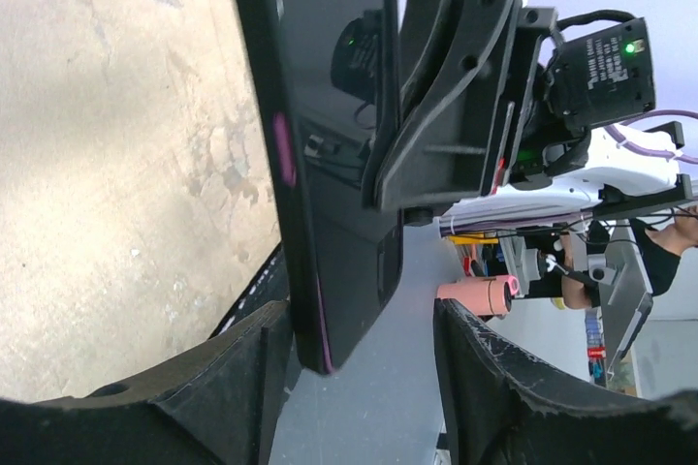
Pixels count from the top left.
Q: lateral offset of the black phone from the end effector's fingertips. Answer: 0.4 inches left
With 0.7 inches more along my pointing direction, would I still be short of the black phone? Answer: yes
